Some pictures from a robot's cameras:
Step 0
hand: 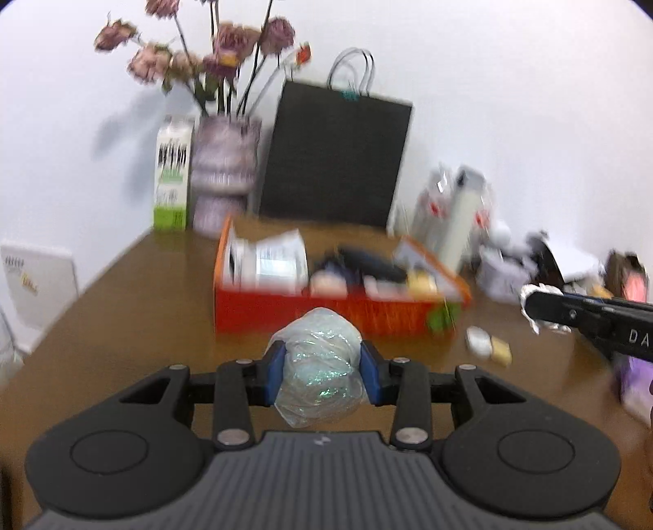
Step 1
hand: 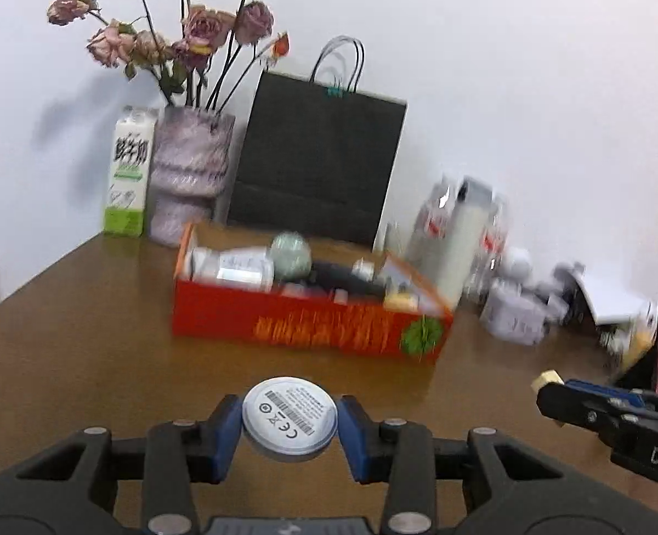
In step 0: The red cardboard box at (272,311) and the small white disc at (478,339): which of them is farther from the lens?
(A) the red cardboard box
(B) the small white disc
B
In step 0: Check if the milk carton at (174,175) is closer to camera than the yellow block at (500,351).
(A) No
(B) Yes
A
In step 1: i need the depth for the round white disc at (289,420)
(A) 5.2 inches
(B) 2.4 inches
A
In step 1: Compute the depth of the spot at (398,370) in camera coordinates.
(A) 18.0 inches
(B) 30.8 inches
A
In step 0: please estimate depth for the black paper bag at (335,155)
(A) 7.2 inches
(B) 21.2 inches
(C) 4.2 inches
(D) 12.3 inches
B
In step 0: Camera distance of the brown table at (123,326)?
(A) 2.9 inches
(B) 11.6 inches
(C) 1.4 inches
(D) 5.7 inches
B
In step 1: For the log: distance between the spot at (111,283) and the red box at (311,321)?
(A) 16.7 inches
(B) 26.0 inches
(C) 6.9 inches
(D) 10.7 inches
D
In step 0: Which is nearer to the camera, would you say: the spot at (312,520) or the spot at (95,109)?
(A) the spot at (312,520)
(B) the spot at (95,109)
A
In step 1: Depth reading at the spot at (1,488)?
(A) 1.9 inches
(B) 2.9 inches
A
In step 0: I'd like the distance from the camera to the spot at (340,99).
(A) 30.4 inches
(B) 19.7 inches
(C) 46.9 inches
B
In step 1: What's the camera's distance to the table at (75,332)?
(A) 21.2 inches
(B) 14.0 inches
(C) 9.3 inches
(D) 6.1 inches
B
